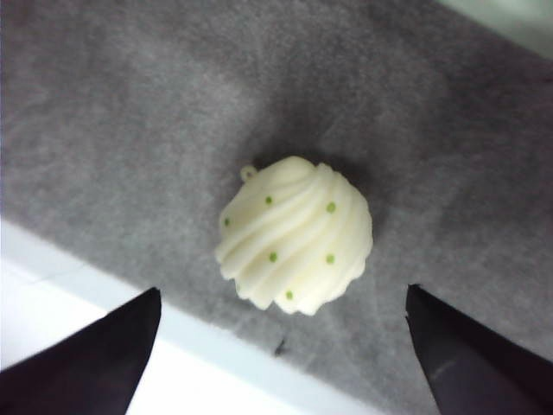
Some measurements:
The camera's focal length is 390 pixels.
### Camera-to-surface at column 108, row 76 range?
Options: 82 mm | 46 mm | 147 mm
147 mm

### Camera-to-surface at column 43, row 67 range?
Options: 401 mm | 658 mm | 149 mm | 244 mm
149 mm

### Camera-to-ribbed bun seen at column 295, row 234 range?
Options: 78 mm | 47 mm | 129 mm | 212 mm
129 mm

